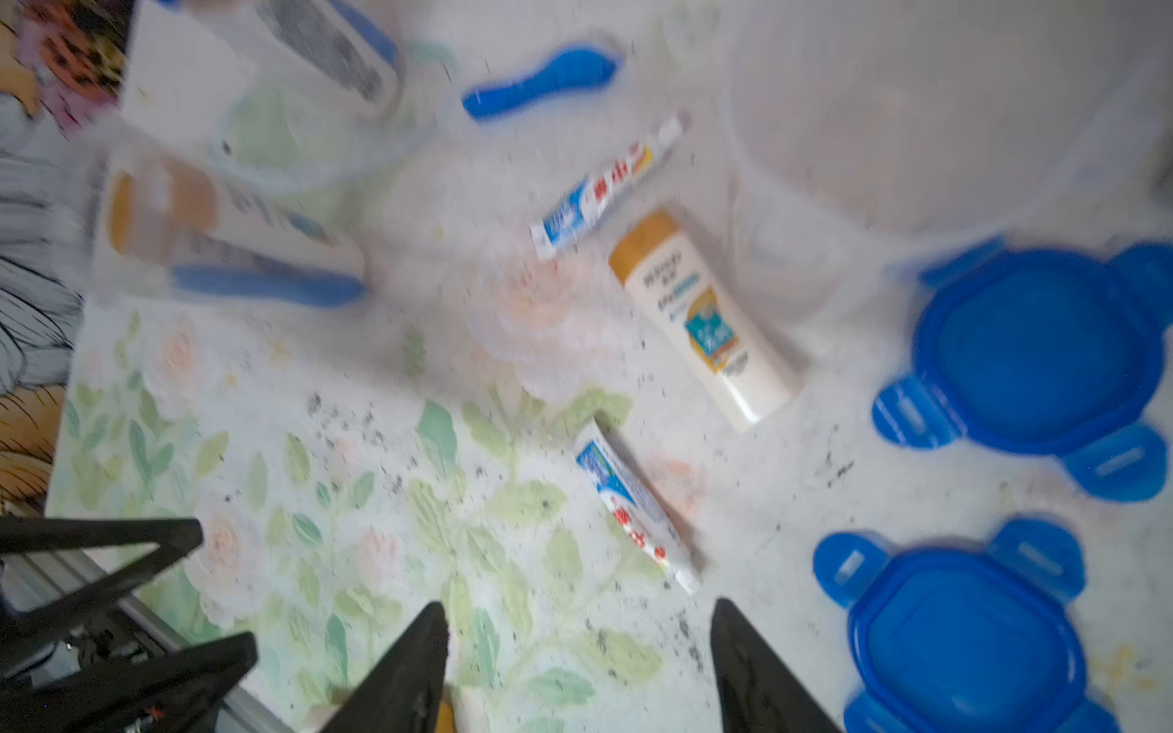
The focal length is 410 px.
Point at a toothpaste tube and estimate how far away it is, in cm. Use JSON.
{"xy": [634, 504], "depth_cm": 23.5}
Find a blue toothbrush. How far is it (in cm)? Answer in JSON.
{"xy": [539, 83], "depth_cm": 26.3}
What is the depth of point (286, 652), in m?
0.341
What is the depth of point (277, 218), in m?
0.257
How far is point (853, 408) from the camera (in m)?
0.213
